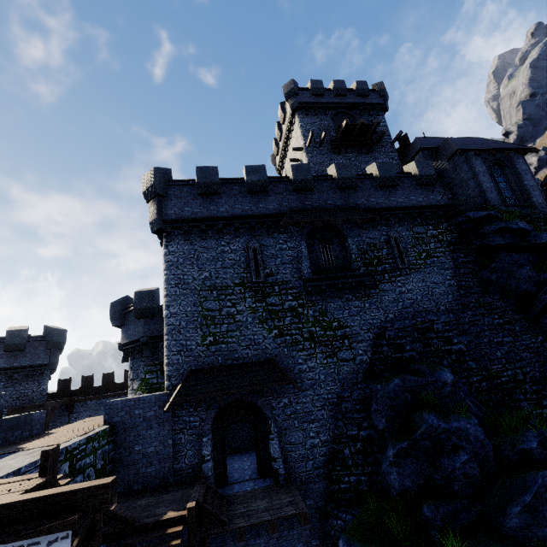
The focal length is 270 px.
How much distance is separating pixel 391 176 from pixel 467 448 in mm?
15584

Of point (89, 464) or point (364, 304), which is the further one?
point (364, 304)

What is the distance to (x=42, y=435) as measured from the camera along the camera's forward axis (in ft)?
39.9

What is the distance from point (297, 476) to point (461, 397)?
8.75 meters

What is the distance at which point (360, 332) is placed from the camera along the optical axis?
1572 cm

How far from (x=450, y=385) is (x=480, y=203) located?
14.3m

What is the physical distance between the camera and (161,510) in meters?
9.93

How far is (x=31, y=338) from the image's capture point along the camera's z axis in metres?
24.6

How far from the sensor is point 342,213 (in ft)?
56.5

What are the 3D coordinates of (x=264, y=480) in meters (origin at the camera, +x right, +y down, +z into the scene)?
(-0.44, 10.05, 13.27)

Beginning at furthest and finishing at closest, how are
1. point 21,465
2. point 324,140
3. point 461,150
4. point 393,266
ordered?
point 324,140 → point 461,150 → point 393,266 → point 21,465

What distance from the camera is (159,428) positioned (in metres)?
12.8

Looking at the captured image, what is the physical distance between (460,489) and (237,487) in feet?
30.6

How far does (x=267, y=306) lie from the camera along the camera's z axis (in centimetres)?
1550

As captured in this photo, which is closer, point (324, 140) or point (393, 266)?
point (393, 266)

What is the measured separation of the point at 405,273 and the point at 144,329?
1754cm

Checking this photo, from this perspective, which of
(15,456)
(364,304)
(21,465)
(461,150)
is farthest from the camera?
(461,150)

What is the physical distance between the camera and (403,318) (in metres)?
16.2

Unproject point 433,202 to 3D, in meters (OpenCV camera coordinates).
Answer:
(11.11, -4.89, 18.97)

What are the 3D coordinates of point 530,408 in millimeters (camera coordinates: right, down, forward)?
(13521, 7087, 14398)

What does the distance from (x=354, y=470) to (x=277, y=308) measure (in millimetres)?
8507

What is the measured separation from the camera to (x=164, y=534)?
8773mm

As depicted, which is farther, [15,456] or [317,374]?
[317,374]
